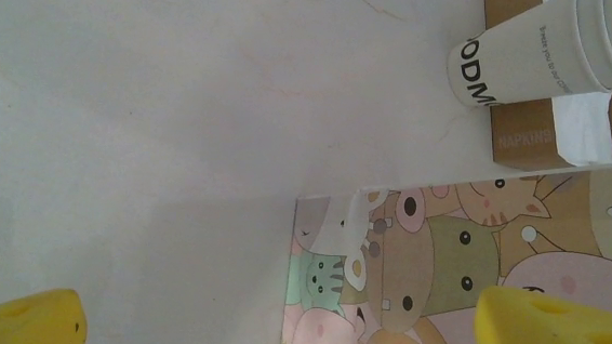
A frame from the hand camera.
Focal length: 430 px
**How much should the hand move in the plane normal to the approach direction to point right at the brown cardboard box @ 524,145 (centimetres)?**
Right 23.3 cm / down 9.5 cm.

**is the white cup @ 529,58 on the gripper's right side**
Yes.

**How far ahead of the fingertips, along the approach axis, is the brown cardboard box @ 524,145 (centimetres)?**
Roughly 29.1 cm.

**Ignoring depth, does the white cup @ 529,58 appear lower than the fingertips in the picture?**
No.

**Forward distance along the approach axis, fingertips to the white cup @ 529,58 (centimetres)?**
Roughly 26.1 cm.

